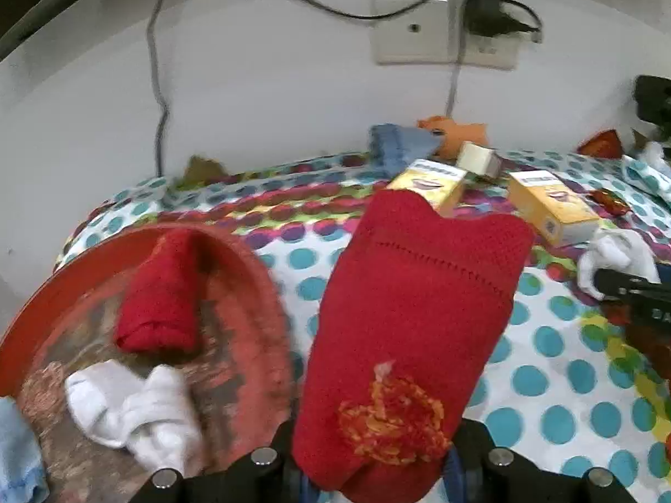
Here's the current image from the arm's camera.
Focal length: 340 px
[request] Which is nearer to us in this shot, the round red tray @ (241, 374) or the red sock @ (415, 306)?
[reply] red sock
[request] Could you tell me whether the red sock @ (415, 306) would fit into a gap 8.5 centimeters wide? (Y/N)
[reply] Y
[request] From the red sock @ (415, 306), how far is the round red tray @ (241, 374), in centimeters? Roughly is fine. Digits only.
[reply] 16
